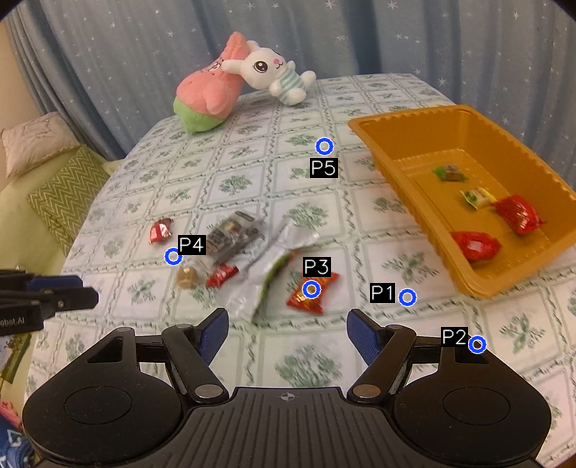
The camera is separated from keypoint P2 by 7 centimetres.
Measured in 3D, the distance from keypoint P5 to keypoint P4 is 27 centimetres.
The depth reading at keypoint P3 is 23 centimetres.
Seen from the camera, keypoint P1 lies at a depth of 22 centimetres.
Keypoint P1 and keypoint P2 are 16 centimetres apart.
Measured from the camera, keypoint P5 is 39 centimetres away.
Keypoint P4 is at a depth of 32 centimetres.
